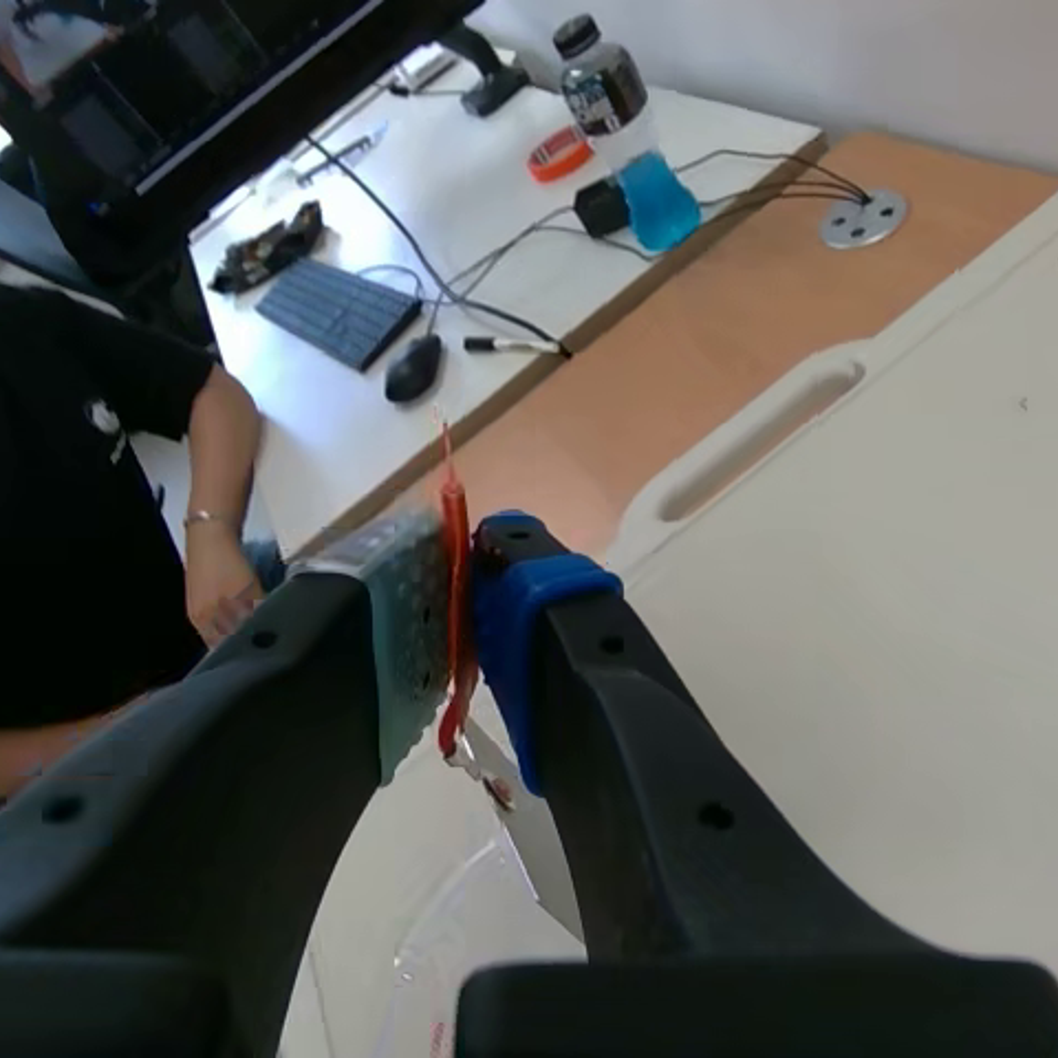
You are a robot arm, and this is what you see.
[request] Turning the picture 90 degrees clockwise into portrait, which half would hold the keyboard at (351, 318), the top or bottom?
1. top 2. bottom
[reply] 1
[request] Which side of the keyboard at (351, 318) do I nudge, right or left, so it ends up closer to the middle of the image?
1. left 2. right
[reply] 1
